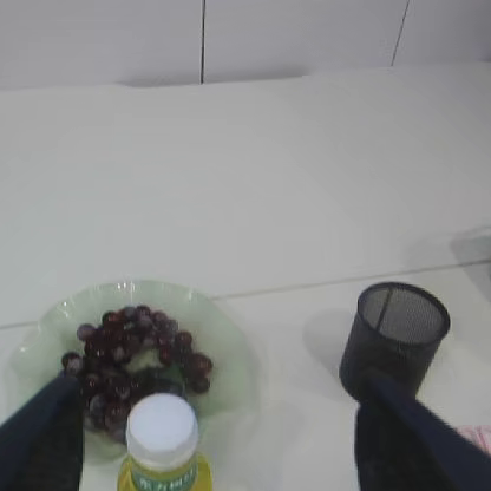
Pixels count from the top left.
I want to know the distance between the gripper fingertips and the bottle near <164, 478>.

232 millimeters

